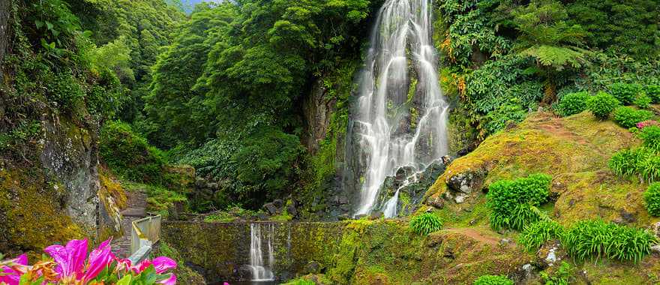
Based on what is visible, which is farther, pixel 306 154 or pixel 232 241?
pixel 306 154

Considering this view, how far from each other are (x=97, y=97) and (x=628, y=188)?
10.2 m

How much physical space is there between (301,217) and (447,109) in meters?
7.32

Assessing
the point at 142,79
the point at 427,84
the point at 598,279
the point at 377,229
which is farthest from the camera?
the point at 142,79

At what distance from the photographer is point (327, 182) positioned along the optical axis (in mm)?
18609

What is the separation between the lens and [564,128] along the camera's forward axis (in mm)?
10555

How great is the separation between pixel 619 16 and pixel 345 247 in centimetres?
1204

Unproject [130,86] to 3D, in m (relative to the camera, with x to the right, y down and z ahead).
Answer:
(-14.89, -4.18, 32.91)

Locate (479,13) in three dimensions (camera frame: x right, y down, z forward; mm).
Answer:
(5743, -4937, 16891)

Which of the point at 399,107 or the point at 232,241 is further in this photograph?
the point at 399,107

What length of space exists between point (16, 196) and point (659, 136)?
1047cm

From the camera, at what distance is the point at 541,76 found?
49.5ft

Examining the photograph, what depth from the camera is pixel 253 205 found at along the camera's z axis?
21.9 m

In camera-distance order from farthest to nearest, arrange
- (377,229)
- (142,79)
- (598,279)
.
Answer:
(142,79), (377,229), (598,279)

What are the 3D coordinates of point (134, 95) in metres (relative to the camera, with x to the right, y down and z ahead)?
(-14.17, -3.40, 31.92)

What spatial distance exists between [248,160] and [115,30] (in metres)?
20.3

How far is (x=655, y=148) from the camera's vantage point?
7.72 metres

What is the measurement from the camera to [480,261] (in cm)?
728

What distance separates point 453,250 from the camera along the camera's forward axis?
7.86m

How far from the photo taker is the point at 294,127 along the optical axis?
22406 mm

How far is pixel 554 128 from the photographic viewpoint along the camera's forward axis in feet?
34.9

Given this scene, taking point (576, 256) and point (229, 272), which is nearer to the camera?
point (576, 256)

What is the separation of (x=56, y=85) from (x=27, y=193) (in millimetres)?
2289
